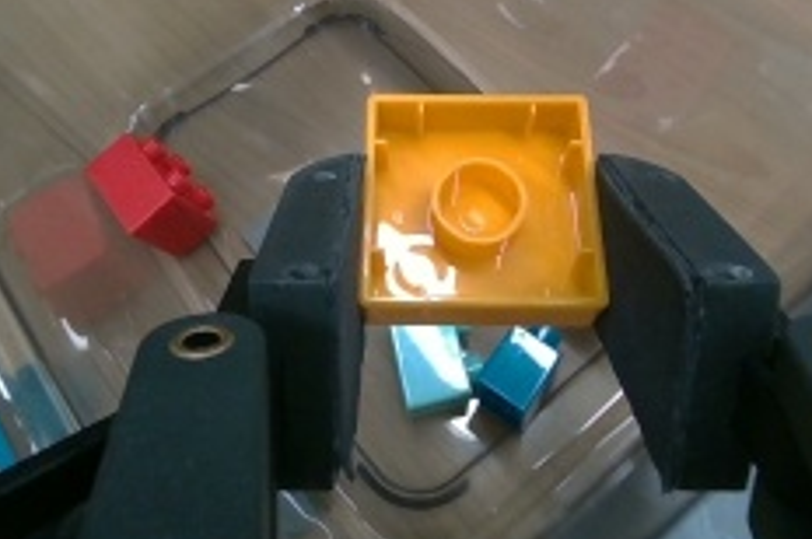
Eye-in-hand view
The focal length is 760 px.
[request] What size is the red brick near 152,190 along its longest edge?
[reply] 4.3 centimeters
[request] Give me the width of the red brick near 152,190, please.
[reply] 2.8 centimeters
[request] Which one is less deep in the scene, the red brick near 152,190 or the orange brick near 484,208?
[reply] the orange brick
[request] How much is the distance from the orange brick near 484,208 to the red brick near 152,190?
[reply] 16.8 centimeters
